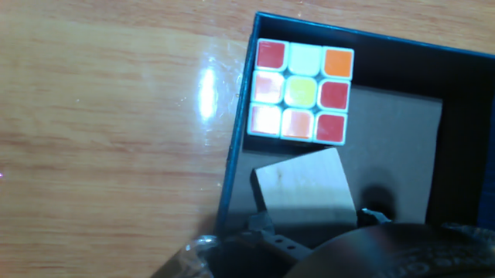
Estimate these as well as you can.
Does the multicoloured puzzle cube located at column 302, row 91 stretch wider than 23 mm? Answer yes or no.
yes

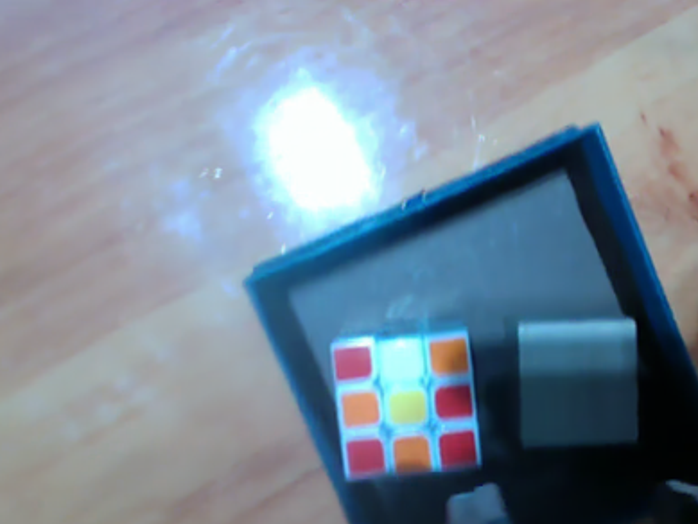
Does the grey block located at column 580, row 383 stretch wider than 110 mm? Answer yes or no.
no

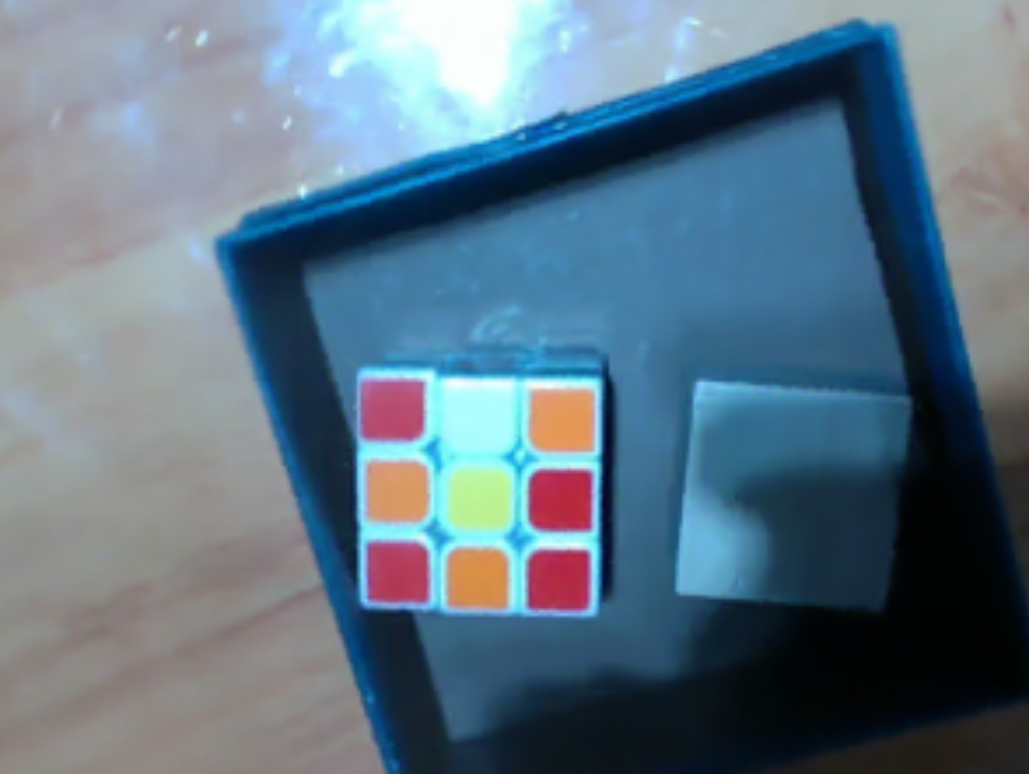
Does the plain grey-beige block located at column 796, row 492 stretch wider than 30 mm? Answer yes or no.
yes

